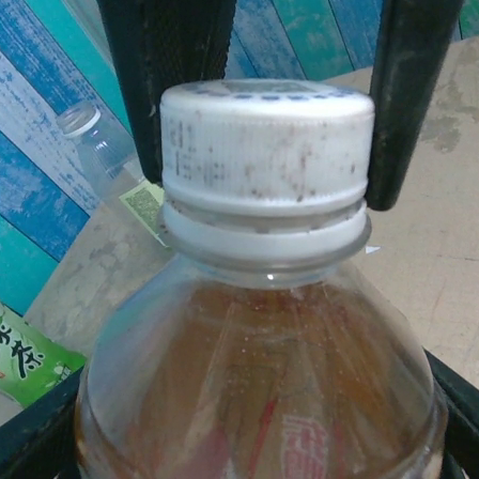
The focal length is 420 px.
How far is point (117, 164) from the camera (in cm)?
39.6
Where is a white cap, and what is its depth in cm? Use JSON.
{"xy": [271, 153], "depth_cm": 4.6}
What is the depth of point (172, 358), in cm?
6.3
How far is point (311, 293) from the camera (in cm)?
6.2
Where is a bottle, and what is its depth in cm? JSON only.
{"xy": [257, 361], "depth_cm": 6.0}
